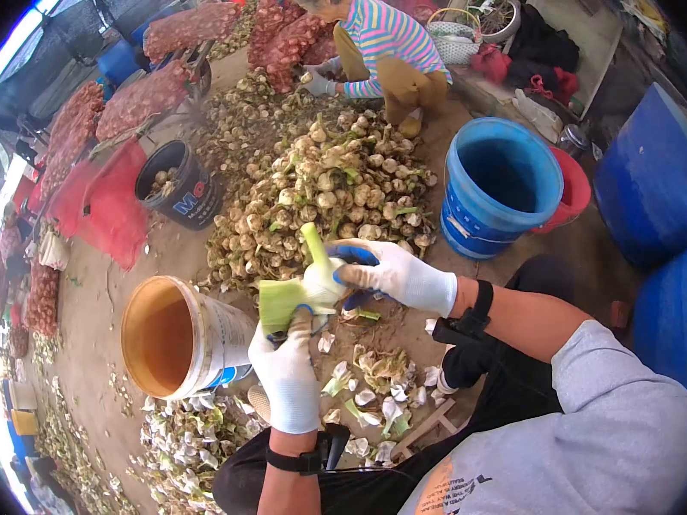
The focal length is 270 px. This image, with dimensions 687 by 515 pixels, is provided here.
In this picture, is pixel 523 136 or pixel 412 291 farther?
pixel 523 136

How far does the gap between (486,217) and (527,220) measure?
0.11 m

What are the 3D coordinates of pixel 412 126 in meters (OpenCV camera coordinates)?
(0.301, -0.579, 1.043)

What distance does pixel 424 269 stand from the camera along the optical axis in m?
0.30

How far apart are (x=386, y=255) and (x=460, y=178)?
36.6 cm

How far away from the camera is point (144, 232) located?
1.08m

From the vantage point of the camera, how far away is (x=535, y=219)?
51.7 cm

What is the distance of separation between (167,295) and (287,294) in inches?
20.03

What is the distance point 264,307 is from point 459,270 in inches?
28.37

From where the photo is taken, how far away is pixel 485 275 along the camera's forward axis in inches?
32.27

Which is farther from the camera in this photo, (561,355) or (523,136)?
(523,136)

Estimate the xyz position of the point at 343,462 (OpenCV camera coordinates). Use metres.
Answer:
(-0.002, 0.674, 0.682)

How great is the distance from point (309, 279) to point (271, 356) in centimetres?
11.2

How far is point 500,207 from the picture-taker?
20.50 inches

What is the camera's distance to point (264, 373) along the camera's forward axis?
26.8 centimetres

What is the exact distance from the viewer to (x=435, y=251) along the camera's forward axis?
0.87 metres

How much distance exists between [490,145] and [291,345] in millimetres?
694

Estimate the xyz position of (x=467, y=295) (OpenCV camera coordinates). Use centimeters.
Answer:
(14.7, 4.4, 29.0)

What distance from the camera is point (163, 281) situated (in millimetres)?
573

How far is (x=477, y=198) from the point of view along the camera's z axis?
534mm
